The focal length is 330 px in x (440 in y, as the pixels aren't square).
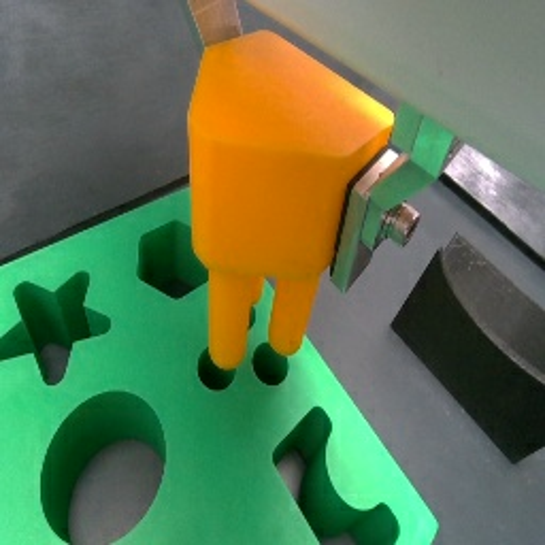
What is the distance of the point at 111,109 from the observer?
0.934ft

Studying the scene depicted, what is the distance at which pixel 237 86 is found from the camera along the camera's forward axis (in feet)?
0.373

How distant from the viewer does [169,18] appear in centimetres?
31.2

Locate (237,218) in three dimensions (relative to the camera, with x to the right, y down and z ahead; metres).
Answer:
(-0.010, -0.014, 0.112)

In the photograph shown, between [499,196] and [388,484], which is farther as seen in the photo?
[499,196]

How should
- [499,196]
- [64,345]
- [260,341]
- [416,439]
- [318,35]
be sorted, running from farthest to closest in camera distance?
[499,196] > [416,439] > [64,345] > [260,341] > [318,35]

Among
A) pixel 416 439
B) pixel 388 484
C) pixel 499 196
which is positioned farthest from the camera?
pixel 499 196

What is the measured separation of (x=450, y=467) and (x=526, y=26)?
0.251 metres

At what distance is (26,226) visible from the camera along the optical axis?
9.90 inches

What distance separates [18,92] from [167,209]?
0.424ft

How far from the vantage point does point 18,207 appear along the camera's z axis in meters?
0.248

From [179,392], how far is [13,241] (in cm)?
17.2

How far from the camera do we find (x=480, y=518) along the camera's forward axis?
22.9cm

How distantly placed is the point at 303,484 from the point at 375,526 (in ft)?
0.151

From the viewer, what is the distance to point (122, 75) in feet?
0.947

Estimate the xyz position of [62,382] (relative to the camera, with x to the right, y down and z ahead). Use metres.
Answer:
(-0.103, 0.041, 0.168)

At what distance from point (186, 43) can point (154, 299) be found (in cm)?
21.7

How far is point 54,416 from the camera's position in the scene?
0.159 meters

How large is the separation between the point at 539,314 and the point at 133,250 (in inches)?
13.61

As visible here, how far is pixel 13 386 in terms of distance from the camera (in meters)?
0.162

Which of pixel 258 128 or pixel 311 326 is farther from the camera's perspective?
pixel 311 326

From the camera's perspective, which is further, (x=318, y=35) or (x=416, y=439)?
(x=416, y=439)

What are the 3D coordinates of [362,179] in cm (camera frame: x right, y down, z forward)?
(3.0, -2.2, 10.4)
